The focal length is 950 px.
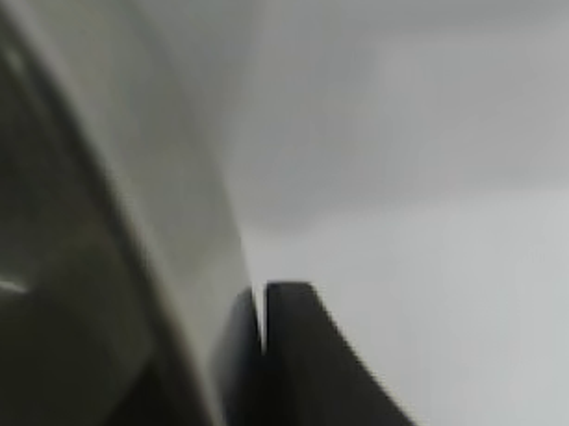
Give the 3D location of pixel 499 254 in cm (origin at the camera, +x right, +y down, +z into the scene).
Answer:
(3.5, 0.7, 15.8)

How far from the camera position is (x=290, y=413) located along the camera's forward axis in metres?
0.090

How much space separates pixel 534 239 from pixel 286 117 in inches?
1.75

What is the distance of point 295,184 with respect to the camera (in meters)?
0.163

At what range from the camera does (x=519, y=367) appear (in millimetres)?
162

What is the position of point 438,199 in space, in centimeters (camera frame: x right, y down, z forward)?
(2.5, -0.2, 15.8)

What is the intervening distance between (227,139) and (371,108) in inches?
1.01

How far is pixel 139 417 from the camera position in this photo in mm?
88

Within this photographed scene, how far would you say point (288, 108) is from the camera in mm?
160

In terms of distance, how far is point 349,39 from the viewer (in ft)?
0.509

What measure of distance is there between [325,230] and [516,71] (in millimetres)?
41

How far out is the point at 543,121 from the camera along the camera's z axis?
0.498ft

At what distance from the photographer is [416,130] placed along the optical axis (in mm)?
157

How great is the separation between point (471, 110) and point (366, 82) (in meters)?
0.017

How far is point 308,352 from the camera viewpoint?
0.100 metres

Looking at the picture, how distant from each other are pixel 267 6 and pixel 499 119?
0.137 feet

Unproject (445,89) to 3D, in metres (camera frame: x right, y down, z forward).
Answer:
(0.026, -0.020, 0.154)
